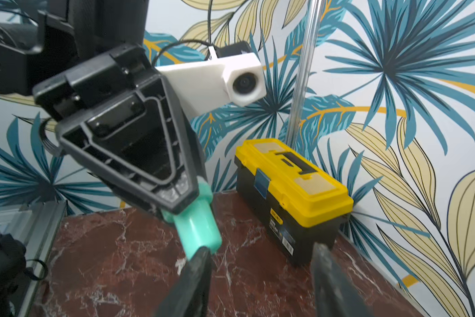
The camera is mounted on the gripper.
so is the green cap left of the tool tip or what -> Yep.
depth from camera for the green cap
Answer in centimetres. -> 10.9 cm.
